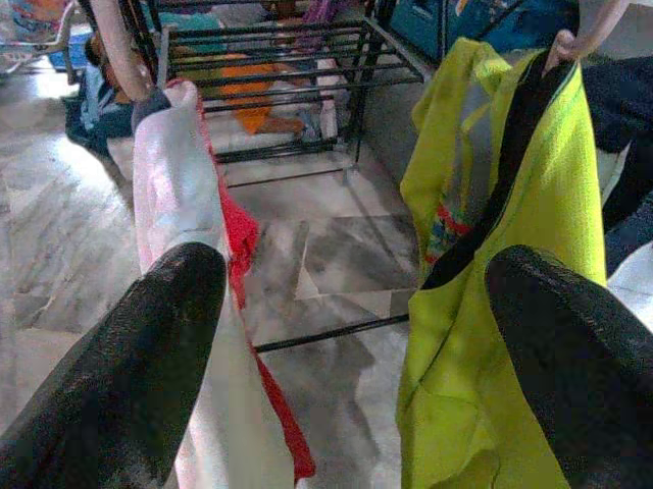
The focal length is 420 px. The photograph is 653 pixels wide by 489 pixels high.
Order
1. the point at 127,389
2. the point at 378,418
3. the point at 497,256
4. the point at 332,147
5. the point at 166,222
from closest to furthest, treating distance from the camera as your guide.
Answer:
1. the point at 127,389
2. the point at 497,256
3. the point at 166,222
4. the point at 378,418
5. the point at 332,147

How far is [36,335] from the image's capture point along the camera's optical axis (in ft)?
2.914

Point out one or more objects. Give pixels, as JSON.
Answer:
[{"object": "yellow-green shirt", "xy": [540, 245]}]

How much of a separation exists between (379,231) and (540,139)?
3.023ft

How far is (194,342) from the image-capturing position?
7.9 cm

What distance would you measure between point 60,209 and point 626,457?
1406 mm

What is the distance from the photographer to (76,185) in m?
1.274

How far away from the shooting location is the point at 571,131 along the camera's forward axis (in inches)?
7.83

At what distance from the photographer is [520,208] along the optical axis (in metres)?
0.225

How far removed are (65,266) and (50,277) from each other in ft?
0.140

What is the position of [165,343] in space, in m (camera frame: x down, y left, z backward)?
(0.016, 0.026, -0.067)

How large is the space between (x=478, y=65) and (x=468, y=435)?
268 mm

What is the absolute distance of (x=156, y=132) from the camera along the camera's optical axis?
18.7 centimetres

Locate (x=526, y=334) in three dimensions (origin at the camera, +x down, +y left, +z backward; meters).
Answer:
(0.018, -0.040, -0.084)

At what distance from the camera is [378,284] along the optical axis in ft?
3.308

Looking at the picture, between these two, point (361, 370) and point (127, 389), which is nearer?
point (127, 389)

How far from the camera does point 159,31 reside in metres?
0.873

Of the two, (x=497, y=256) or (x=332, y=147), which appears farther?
(x=332, y=147)
